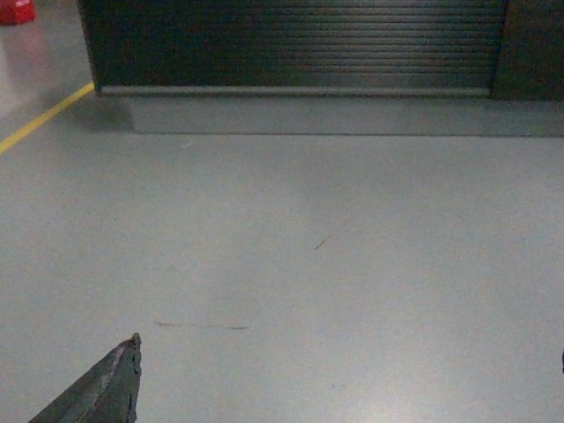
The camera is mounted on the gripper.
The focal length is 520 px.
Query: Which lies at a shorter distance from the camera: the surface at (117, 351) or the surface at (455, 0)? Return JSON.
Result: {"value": "surface at (117, 351)"}
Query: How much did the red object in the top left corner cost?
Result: I can't tell its cost from the photo.
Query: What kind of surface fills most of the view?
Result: A smooth grey floor
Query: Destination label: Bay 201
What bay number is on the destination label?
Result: Bay 201
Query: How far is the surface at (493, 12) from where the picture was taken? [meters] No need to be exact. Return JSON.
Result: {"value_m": 1.6}
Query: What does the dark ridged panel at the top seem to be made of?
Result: It seems to be made of metal or hard plastic slats.
